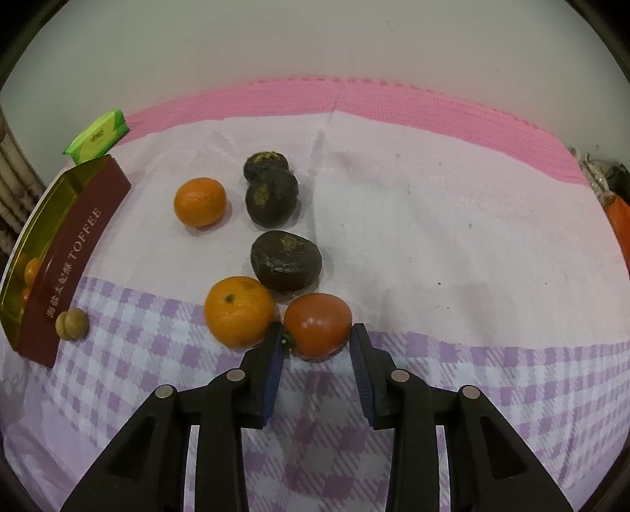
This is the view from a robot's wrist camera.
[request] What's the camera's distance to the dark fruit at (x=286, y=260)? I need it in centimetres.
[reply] 12.4cm
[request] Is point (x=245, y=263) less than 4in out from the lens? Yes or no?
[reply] no
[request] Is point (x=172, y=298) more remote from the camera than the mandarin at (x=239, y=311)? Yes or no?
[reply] yes
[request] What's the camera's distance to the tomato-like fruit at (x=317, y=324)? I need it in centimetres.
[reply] 10.5cm
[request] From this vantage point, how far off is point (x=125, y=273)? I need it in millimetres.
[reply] 154mm
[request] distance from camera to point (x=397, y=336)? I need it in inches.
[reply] 4.9in
